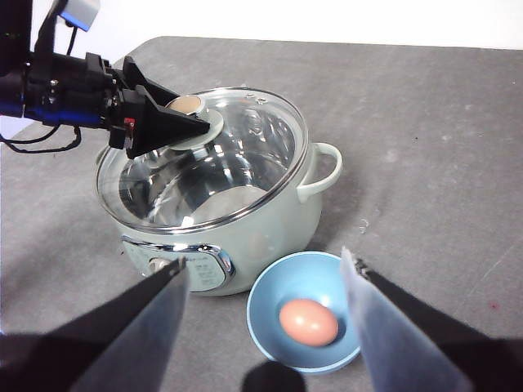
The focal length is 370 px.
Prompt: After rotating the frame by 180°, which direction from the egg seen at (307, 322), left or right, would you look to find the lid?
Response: right

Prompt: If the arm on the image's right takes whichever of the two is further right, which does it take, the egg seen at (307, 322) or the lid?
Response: the egg

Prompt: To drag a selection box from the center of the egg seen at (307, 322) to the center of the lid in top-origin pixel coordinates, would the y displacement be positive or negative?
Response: negative

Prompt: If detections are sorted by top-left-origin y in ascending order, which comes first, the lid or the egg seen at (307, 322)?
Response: the lid

